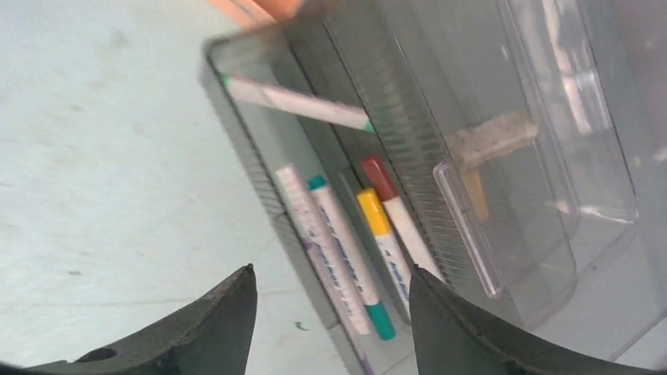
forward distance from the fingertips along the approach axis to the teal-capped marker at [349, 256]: 6.9 centimeters
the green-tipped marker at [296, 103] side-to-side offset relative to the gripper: 2.1 centimeters left
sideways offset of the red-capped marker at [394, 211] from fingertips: 4.0 centimeters right
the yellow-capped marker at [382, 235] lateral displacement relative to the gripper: 3.2 centimeters right
